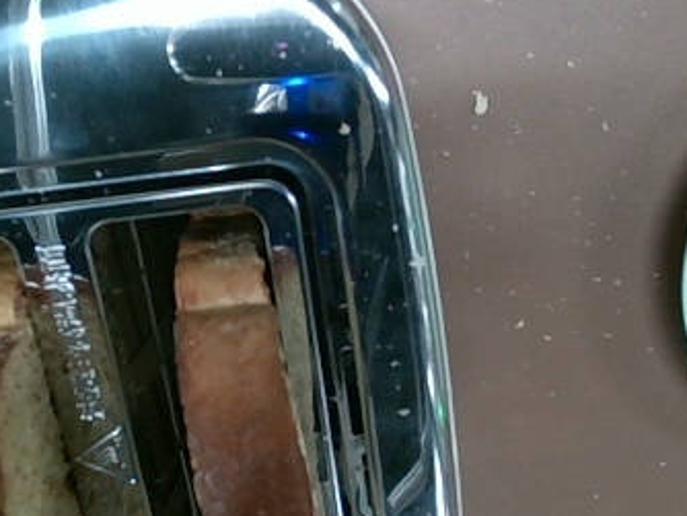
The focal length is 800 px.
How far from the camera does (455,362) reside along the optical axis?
36.5 cm

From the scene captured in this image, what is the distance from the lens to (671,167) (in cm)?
33.7

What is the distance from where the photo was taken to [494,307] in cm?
35.6

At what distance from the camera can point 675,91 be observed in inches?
12.90

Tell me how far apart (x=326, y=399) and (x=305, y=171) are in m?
0.05

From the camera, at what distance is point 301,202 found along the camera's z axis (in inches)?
6.09

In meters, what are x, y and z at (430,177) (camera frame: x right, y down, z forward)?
(0.037, -0.034, 0.339)

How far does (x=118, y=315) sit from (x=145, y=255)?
15 mm

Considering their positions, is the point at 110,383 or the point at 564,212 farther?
the point at 564,212

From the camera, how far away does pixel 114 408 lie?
0.560 ft

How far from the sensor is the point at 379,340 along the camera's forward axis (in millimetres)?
164

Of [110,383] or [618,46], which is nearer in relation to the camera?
[110,383]

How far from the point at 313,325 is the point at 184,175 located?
0.04 m

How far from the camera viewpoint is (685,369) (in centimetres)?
36.4

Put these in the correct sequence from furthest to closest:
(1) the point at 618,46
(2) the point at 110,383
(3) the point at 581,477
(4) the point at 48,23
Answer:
(3) the point at 581,477, (1) the point at 618,46, (2) the point at 110,383, (4) the point at 48,23

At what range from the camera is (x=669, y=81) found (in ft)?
1.07

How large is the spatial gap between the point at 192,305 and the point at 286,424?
0.102 feet

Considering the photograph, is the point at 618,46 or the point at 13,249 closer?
the point at 13,249

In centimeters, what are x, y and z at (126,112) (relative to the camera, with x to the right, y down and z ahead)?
(-4.0, -2.7, 14.7)

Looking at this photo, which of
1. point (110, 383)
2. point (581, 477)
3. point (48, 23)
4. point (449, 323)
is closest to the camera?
point (48, 23)

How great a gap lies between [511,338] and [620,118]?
0.11 metres

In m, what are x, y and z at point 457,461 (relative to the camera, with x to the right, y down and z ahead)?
(0.054, 0.097, 0.380)

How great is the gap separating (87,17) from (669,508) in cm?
35.9
